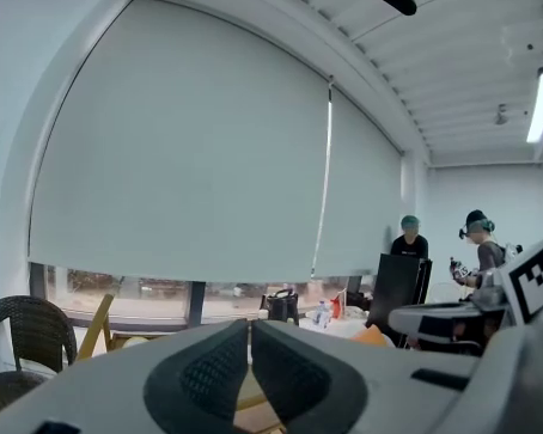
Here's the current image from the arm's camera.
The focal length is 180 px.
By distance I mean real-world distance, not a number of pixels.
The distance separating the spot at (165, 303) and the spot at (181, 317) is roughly 14 cm.
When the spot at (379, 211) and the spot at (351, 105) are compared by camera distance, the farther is the spot at (379, 211).
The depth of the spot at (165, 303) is 96 cm.
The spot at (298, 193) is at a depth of 127 cm.
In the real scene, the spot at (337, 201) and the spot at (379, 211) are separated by 89 cm, point to point.
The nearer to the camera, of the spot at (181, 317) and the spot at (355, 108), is the spot at (181, 317).
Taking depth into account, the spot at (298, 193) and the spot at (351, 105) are 135 cm apart.
